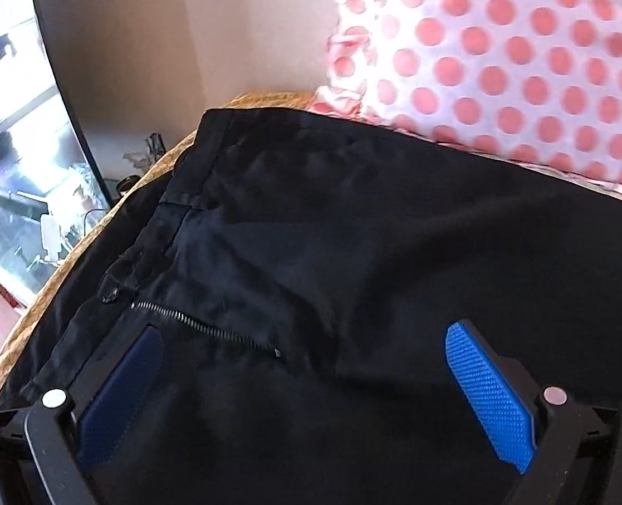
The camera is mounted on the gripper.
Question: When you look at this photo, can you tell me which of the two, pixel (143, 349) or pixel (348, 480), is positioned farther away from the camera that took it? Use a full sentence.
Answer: In this photo, of pixel (143, 349) and pixel (348, 480), the more distant one is pixel (348, 480).

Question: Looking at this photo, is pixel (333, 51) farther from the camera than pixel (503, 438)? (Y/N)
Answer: Y

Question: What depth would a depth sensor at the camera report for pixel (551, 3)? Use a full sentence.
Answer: Seen from the camera, pixel (551, 3) lies at a depth of 20 centimeters.

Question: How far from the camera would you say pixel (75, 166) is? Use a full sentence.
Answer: Relative to the camera, pixel (75, 166) sits at a depth of 53 centimeters.

